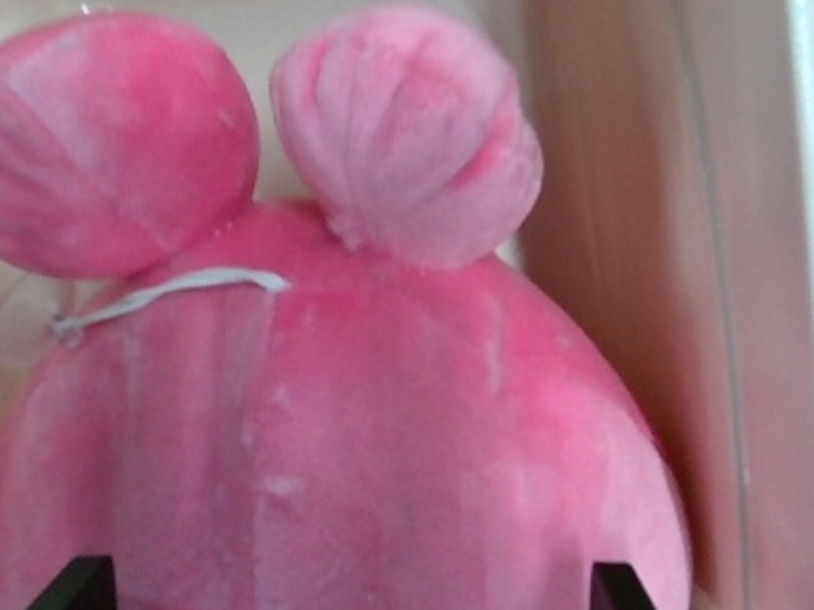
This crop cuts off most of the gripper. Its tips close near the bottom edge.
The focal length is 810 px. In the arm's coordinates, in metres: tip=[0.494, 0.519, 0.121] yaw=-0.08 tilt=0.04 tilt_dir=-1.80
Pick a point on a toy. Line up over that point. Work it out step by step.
Toy: pixel (351, 460)
Spot straight below the gripper: (361, 581)
Error right in the picture ≈ -0.002 m
Error up in the picture ≈ 0.024 m
Picture right, in the arm's axes = (cos(yaw), sin(yaw)) = (cos(-0.08), sin(-0.08)) = (0.997, -0.080)
Picture up, in the arm's axes = (-sin(yaw), cos(yaw)) = (0.080, 0.997)
Move = error right · picture right + error up · picture up = -0.002 · (0.997, -0.080) + 0.024 · (0.080, 0.997) = (0.000, 0.024) m
Target = tip + move = (0.494, 0.519) + (0.000, 0.024) = (0.494, 0.543) m
Length of the move = √(0.000² + 0.024²) = 0.024 m
Lined up to begin with (within 0.02 m)? 0.024 ≥ 0.02, so no
